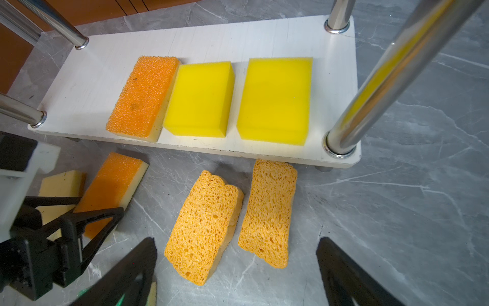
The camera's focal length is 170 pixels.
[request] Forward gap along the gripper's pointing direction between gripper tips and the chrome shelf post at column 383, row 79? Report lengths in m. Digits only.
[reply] 0.030
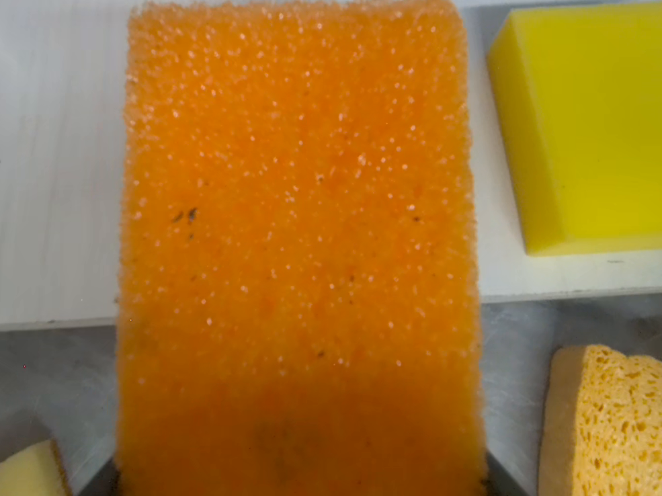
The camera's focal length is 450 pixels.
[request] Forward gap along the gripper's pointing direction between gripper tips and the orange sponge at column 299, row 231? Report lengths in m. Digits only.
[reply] 0.011
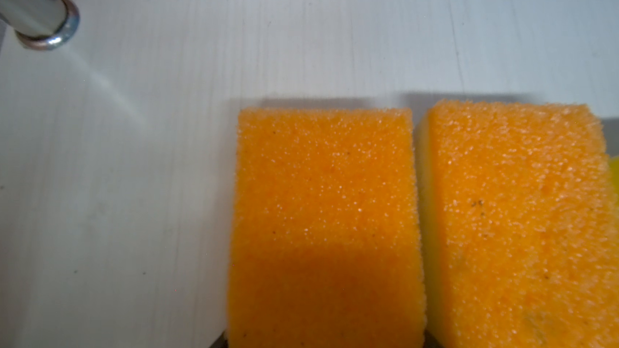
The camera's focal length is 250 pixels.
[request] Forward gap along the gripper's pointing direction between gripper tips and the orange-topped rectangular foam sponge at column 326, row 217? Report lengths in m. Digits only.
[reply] 0.018
